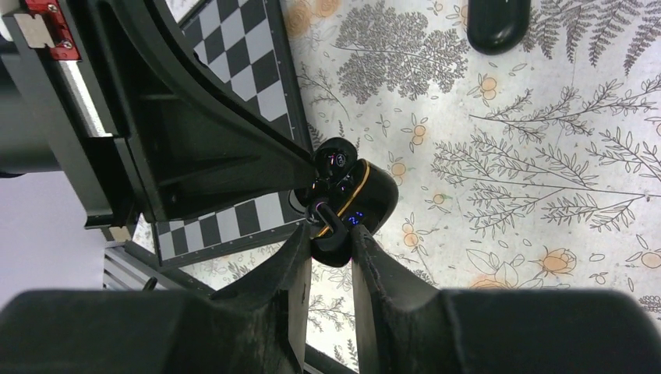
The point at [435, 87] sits 272 mm from the camera.
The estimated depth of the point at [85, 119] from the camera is 120 mm.
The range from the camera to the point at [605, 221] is 211 mm.
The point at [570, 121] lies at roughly 220 mm from the camera.
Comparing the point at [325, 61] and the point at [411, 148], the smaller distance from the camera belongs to the point at [411, 148].
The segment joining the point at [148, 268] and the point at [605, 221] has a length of 610 mm.
